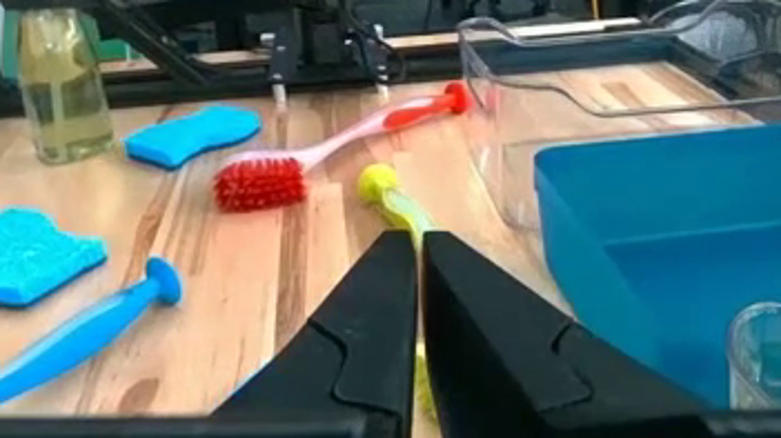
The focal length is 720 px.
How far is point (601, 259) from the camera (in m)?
0.328
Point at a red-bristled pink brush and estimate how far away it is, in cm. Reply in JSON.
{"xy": [261, 176], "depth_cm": 52.6}
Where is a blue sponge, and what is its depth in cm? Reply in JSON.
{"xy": [216, 125], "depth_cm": 65.8}
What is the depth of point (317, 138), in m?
0.645
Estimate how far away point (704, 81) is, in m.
0.699
